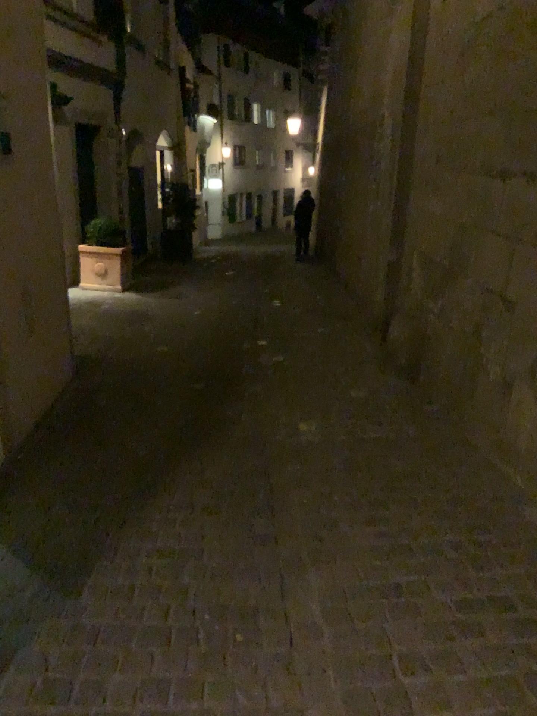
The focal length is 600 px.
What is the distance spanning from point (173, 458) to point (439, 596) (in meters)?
1.50

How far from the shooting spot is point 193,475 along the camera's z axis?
2930 mm

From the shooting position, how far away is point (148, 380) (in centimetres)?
428

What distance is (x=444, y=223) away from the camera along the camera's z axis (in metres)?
3.92

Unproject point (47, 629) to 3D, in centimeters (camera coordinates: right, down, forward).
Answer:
(-70, 88, 189)

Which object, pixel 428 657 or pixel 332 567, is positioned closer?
pixel 428 657

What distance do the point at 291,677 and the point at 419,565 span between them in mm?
726

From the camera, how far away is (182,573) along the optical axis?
220 centimetres

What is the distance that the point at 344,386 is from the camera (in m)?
4.27

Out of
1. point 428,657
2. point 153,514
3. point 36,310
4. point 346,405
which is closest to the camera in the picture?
point 428,657

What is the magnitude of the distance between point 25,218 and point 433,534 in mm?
2492

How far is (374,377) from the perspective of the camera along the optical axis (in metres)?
4.43

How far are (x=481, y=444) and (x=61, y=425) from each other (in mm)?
2321

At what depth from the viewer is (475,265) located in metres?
3.36

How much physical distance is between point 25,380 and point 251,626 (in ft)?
5.93

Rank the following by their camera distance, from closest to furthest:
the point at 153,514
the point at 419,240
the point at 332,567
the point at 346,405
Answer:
1. the point at 332,567
2. the point at 153,514
3. the point at 346,405
4. the point at 419,240

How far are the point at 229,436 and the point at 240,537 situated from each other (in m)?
1.02

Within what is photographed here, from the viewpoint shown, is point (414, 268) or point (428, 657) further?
point (414, 268)

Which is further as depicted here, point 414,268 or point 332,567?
point 414,268

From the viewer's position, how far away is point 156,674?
5.73ft

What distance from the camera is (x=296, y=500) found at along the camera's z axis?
2734 millimetres

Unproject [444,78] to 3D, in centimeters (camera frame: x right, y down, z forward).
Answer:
(119, -183, 402)

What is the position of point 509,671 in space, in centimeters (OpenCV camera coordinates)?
(73, 96, 179)
